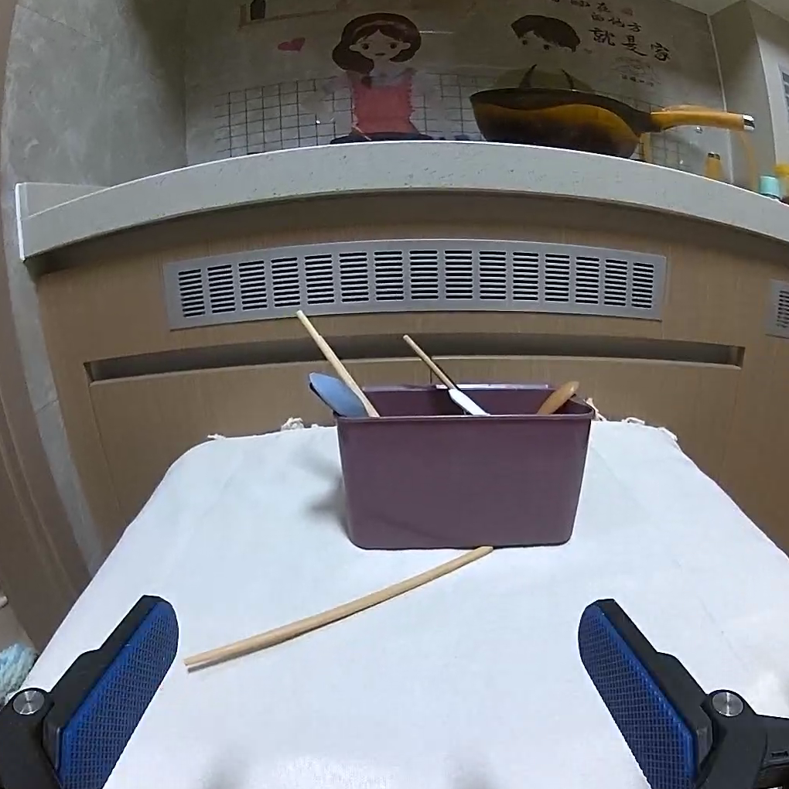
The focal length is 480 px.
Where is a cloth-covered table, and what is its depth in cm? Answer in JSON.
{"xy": [452, 708], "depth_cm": 22.5}
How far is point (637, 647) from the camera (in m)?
0.08
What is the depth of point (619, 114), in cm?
50.7
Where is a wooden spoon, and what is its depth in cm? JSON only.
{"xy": [560, 397], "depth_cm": 35.1}
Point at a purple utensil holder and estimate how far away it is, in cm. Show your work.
Position in the image: (462, 476)
Opposite edges: (341, 461), (583, 474)
Size in the image = sqrt((583 - 341)^2 + (474 - 461)^2) = 242 px
Physical size ≈ 17.8 cm
Distance from the camera = focal length * physical size / size in the image = 480 * 17.8 / 242 = 35.3 cm
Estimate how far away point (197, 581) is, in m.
0.33
